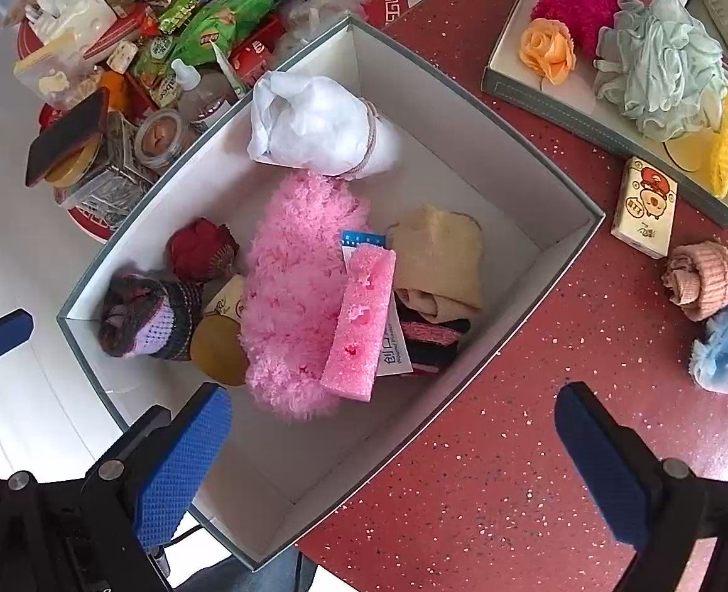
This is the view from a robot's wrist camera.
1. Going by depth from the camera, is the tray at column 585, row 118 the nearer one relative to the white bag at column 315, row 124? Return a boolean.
False
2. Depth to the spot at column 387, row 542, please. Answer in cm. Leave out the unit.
26.8
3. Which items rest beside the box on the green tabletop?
The tabletop is red with light speckles rather than green, and a small box with a cartoon animal and rolled cloths rest on it.
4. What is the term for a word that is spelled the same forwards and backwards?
Such a word is called a palindrome.
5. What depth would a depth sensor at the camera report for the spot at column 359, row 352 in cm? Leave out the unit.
16.6
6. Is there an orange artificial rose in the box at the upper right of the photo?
Yes, an orange artificial rose lies in that box.
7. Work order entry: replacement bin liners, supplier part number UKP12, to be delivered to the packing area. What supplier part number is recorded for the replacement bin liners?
UKP12
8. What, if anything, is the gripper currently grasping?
The gripper is not grasping anything, as its jaws are open and empty.
